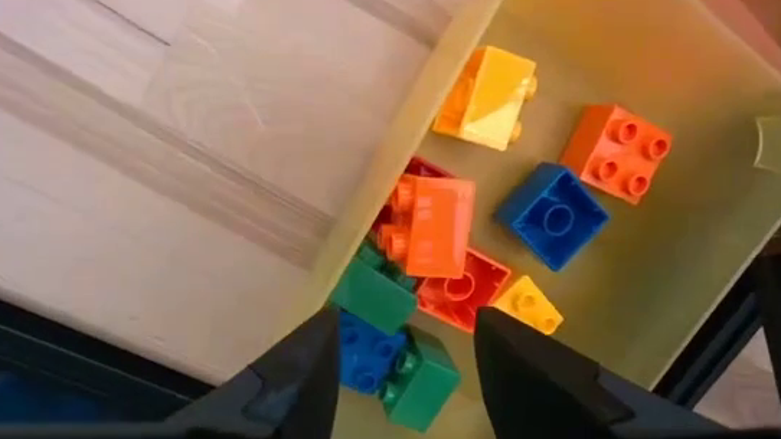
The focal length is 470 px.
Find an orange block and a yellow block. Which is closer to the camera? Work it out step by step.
Orange block: pixel (617, 150), depth ≈ 18.6 cm
Yellow block: pixel (492, 91), depth ≈ 15.8 cm
Comparison: 15.8 < 18.6
Answer: yellow block
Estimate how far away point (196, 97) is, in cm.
17.5
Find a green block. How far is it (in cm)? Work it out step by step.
Pixel: (424, 379)
Endpoints: (395, 371), (448, 396)
Span in the image = √((448 − 395)² + (396 − 371)²) = 59 px
Actual span ≈ 2.4 cm
Distance from the camera = focal length × actual span ÷ span in the image = 470 × 2.4 ÷ 59 = 19.1 cm
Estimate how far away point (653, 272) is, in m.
0.20
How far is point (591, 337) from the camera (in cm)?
21.3
